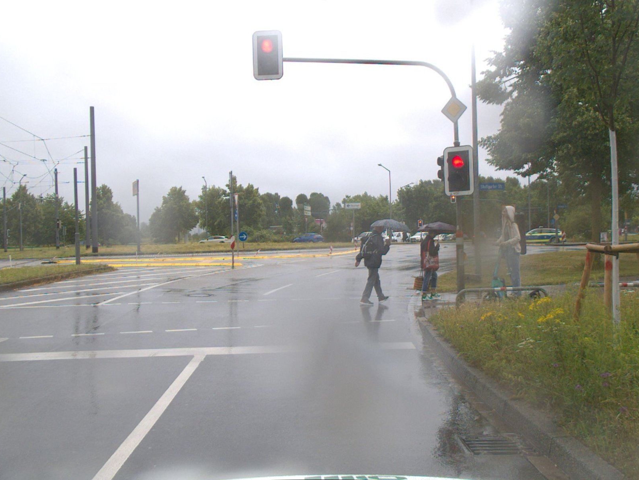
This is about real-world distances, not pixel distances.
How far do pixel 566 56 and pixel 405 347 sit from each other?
4.12 meters

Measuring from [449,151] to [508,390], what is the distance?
8.56 meters

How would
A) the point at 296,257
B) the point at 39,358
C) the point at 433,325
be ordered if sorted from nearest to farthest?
the point at 39,358 < the point at 433,325 < the point at 296,257

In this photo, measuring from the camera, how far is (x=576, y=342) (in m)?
5.23

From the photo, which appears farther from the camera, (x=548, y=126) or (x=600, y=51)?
(x=548, y=126)

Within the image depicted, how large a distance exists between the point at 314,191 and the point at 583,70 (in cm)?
4527

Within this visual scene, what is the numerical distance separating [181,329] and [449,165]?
6.72 m

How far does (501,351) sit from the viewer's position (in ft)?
21.2

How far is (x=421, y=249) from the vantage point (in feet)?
48.5

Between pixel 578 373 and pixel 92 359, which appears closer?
pixel 578 373

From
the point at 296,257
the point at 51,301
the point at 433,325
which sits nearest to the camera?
the point at 433,325

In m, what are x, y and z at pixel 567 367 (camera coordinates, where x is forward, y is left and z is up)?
(5.14, -1.98, -0.97)

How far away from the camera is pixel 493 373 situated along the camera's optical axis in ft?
20.8

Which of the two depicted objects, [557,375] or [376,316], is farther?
[376,316]

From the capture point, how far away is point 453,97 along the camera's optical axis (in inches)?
544

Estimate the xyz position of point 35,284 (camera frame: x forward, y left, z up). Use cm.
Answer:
(1784, 784, -116)

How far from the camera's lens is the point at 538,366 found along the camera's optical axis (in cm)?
506

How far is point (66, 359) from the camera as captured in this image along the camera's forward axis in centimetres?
791

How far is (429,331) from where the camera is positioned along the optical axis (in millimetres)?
9511

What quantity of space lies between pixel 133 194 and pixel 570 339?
35.5 meters

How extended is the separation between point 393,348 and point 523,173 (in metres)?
17.8

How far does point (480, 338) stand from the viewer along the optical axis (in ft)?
23.4

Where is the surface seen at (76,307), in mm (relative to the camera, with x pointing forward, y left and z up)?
(13072, 4928, -1300)
